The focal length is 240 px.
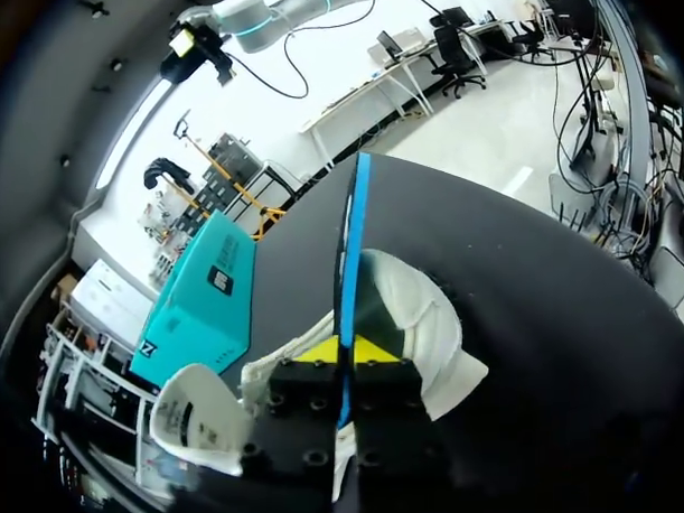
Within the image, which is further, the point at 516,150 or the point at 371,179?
the point at 516,150

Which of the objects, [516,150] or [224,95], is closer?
[516,150]

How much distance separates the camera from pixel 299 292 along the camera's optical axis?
0.36 m

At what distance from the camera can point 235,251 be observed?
1.738 ft

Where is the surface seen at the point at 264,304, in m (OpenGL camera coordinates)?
(-0.141, -0.087, -0.409)

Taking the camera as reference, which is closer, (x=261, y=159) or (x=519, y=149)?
(x=519, y=149)

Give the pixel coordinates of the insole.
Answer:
(352, 231)

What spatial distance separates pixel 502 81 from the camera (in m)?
1.83

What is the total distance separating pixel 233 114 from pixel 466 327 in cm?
309.0

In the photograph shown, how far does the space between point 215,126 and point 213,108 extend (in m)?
0.24

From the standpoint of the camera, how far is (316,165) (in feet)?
9.63

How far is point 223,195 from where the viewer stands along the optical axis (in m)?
2.38

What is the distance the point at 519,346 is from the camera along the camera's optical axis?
12.6 centimetres

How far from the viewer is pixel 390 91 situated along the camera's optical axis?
2.61 metres

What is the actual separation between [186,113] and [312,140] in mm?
1621

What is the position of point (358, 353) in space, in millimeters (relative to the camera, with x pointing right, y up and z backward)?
(7, -41, -95)

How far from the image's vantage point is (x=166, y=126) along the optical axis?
2009 mm

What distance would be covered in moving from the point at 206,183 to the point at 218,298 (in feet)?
8.15
